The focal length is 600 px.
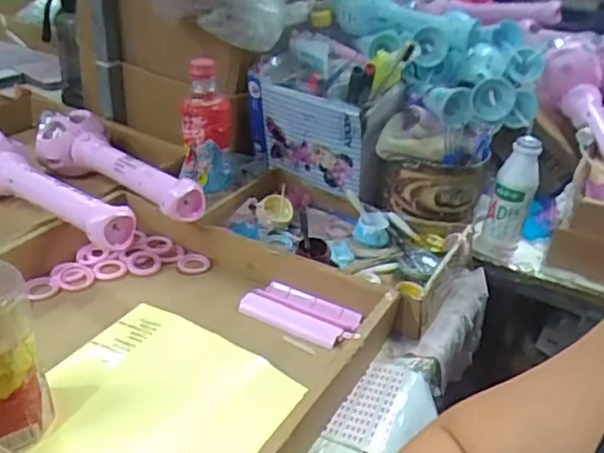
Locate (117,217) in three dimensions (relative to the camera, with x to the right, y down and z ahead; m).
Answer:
(-0.186, -0.009, 0.611)

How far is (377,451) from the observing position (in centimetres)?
50.6

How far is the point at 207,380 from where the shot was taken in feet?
1.697

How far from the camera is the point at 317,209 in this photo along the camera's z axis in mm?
843

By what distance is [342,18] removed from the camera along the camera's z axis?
899 mm

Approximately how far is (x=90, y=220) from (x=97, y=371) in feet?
0.535

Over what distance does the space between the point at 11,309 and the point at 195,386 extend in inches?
6.39

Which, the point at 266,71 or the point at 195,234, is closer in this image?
the point at 195,234

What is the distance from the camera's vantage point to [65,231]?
2.281 ft

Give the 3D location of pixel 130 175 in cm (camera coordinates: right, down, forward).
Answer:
(-21.0, -6.2, 73.8)

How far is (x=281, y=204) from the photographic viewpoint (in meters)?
0.803

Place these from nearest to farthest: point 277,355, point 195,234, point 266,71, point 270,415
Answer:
point 270,415 → point 277,355 → point 195,234 → point 266,71

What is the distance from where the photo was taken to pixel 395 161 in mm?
780

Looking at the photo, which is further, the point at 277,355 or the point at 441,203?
the point at 441,203

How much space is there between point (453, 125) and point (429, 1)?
0.992 meters

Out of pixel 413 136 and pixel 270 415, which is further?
pixel 413 136

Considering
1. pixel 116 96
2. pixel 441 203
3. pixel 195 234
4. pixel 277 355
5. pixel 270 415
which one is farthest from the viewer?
pixel 116 96

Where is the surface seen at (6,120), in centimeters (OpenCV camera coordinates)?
(-48.2, -17.3, 98.5)

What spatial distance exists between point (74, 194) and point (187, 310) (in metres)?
0.179

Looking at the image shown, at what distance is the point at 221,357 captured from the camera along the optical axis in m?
0.551

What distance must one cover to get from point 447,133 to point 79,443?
0.532 meters

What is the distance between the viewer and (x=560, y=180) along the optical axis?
88.8 cm

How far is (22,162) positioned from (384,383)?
49.9cm
